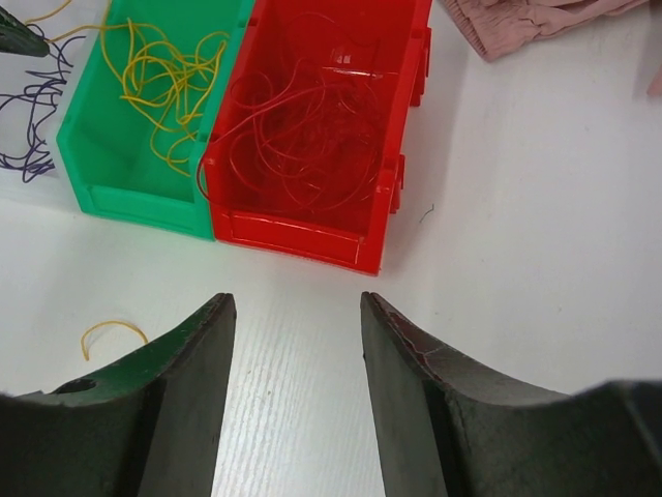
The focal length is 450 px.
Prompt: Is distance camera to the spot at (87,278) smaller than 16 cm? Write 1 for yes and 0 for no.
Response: 0

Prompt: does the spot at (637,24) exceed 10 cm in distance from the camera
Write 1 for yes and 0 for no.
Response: 1

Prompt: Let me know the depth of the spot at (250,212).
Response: About 30.1 cm.

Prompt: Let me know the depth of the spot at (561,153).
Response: About 32.3 cm.

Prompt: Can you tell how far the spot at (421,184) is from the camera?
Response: About 33.4 cm.

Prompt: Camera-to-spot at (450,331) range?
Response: About 30.4 cm.

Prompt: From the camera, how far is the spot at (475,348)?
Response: About 29.9 cm.

